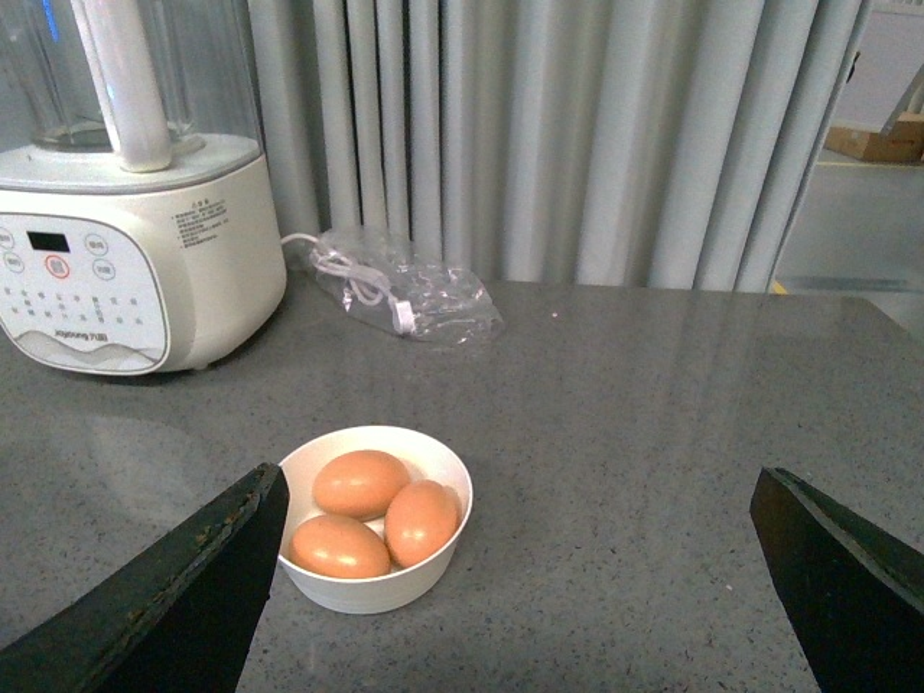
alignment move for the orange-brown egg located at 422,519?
0.030 meters to the left and 0.164 meters down, then it's aligned.
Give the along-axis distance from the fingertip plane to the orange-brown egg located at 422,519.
Roughly 0.149 meters ahead of the tips.
